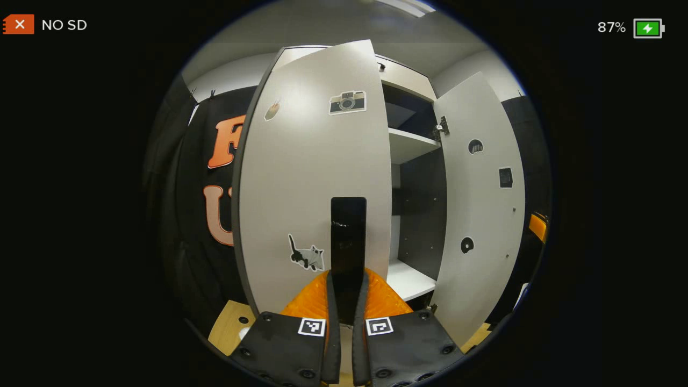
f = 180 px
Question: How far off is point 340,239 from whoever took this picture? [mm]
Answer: Point 340,239 sits 116 mm from the camera.

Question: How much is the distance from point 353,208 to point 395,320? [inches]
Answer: The vector from point 353,208 to point 395,320 has a length of 3.3 in.

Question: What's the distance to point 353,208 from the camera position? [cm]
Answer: Seen from the camera, point 353,208 lies at a depth of 11.7 cm.

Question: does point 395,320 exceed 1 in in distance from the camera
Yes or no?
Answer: yes

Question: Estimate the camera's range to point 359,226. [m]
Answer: Point 359,226 is at a depth of 0.116 m.

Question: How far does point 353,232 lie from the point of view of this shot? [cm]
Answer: Point 353,232 lies at roughly 11.6 cm from the camera.

